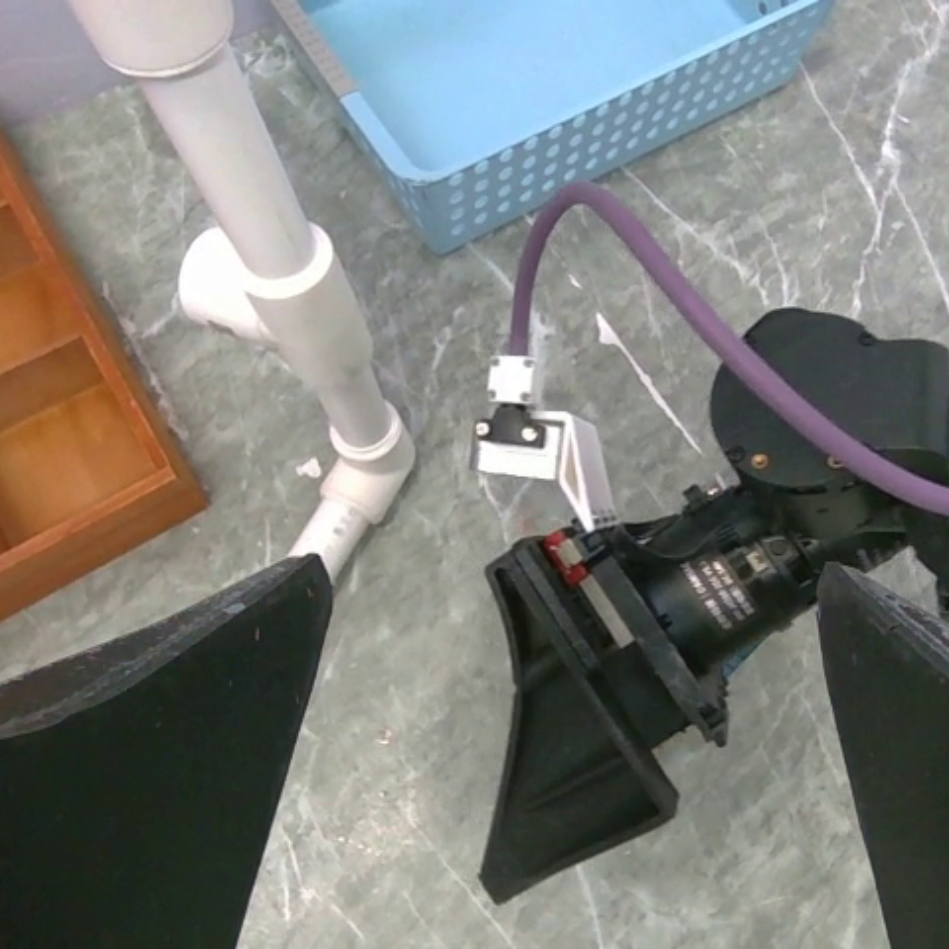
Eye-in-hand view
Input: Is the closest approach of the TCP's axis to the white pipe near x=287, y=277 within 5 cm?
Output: no
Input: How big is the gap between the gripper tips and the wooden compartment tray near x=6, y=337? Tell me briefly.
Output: 43.4 cm, roughly.
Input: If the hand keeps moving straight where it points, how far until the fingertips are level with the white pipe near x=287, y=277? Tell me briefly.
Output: Looks like 14.8 cm.
